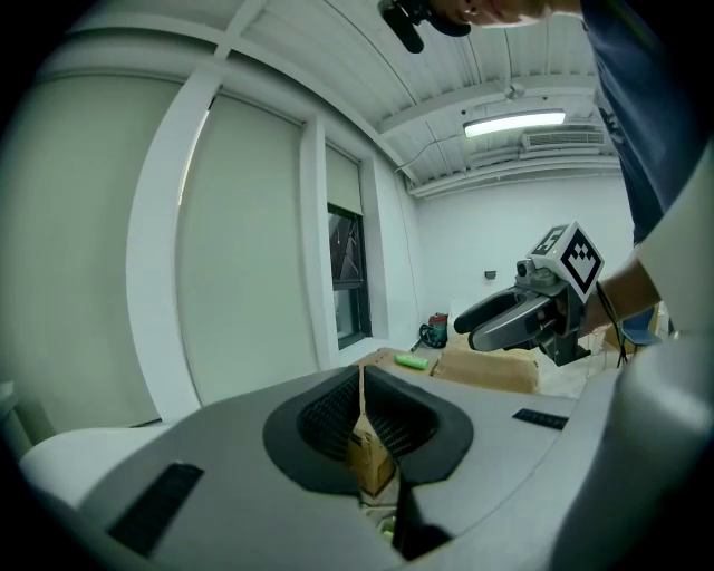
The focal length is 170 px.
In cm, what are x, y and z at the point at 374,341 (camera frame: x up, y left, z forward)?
(-62.0, -15.9, 178.6)

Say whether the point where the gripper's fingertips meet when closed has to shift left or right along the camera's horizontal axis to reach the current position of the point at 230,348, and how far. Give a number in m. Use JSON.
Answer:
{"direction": "left", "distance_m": 0.701}

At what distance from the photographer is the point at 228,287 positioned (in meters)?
0.765

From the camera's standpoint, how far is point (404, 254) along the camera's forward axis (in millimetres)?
2219

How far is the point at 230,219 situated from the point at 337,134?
4.386ft

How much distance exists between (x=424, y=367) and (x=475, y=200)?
2825 mm

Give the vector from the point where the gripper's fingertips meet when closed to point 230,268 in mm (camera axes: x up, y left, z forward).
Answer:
(146, 705, 667)

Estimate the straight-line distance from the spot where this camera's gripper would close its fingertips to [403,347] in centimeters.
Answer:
220.3

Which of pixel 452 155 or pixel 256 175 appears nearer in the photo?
pixel 256 175

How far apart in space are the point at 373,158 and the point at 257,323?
6.716 ft

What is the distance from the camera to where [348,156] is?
1628 mm

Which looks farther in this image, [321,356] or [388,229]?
[388,229]

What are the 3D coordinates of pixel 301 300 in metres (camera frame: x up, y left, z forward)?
(-0.107, 0.406, 1.142)

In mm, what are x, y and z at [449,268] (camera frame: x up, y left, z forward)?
(290, -1508, 2650)

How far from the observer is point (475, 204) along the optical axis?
91.17 inches

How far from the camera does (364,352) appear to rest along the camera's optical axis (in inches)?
60.08

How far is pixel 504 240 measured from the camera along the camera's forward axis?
2.118 meters

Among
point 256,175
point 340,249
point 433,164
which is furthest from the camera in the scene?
point 433,164

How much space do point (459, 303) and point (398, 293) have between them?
3.895 feet

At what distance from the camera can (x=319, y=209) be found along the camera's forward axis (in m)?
1.092

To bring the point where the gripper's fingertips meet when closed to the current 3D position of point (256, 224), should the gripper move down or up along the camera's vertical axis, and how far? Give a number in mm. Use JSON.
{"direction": "up", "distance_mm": 421}

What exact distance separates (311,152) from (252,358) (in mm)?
1498

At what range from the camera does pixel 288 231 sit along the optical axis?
1076mm

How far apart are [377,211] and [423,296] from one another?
168.6 cm

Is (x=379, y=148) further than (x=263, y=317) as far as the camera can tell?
Yes

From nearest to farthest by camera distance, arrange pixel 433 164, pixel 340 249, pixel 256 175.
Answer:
pixel 256 175 < pixel 340 249 < pixel 433 164

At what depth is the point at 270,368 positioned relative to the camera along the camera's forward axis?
3.000 feet
